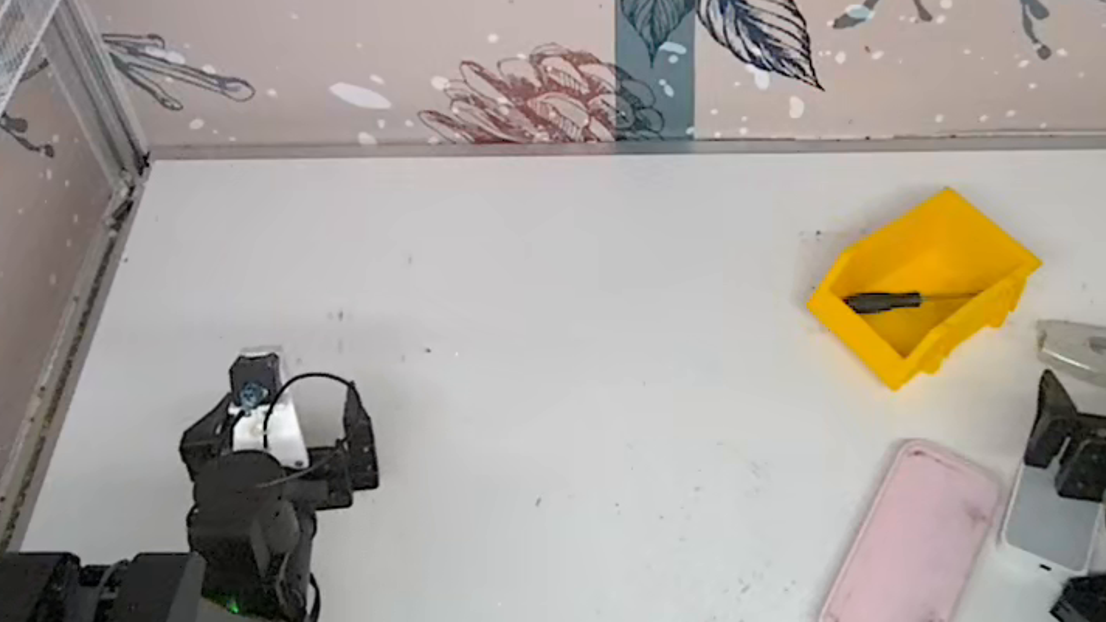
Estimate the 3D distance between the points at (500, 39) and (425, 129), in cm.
14.7
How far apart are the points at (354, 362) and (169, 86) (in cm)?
39.3
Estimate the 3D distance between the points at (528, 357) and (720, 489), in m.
0.218
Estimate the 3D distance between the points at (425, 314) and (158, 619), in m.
0.597
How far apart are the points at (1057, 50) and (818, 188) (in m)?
0.288
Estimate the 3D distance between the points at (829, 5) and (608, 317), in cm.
39.3
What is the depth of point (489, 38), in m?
1.180
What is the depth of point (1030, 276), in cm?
103.2
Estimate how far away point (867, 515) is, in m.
0.930
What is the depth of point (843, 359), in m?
1.054
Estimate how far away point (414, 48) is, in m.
1.178
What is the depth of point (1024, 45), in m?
1.197
